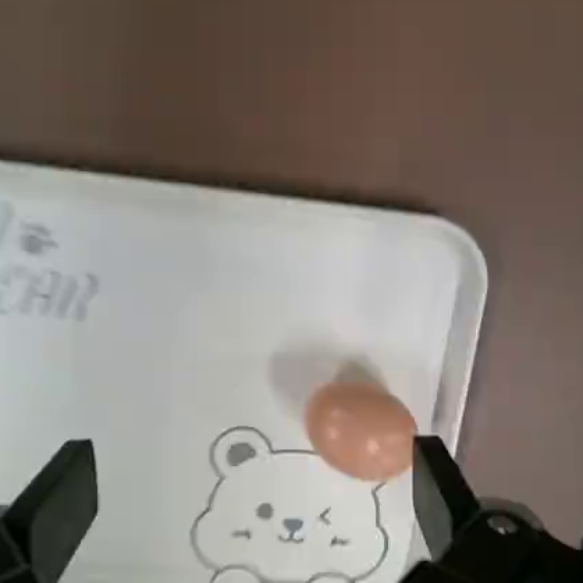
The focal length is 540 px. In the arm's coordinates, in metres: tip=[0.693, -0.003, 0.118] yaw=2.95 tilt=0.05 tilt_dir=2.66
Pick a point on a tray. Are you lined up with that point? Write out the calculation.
Tray: at (34, 308)
Spot straight below the gripper: (261, 335)
Gap right in the picture ≈ -0.108 m
Gap up in the picture ≈ 0.015 m
Picture right, in the arm's axes = (cos(yaw), sin(yaw)) = (cos(2.95), sin(2.95)) = (-0.982, 0.190)
Picture up, in the arm's axes = (-sin(yaw), cos(yaw)) = (-0.190, -0.982)
Move = gap right × picture right + gap up × picture up = -0.108 × (-0.982, 0.190) + 0.015 × (-0.190, -0.982) = (0.103, -0.035) m
Target = tip + move = (0.693, -0.003) + (0.103, -0.035) = (0.796, -0.038) m
Distance to move = √(0.103² + (-0.035)²) = 0.109 m
Lined up (within 0.02 m)? 0.109 ≥ 0.02, so no
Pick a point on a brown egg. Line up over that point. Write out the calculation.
Brown egg: at (359, 426)
Spot straight below the gripper: (261, 335)
Gap right in the picture ≈ 0.045 m
Gap up in the picture ≈ -0.038 m
Picture right, in the arm's axes = (cos(yaw), sin(yaw)) = (cos(2.95), sin(2.95)) = (-0.982, 0.190)
Picture up, in the arm's axes = (-sin(yaw), cos(yaw)) = (-0.190, -0.982)
Move = gap right × picture right + gap up × picture up = 0.045 × (-0.982, 0.190) + (-0.038) × (-0.190, -0.982) = (-0.037, 0.046) m
Target = tip + move = (0.693, -0.003) + (-0.037, 0.046) = (0.656, 0.043) m
Distance to move = √((-0.037)² + 0.046²) = 0.059 m
Already lined up (within 0.02 m)? 0.059 ≥ 0.02, so no
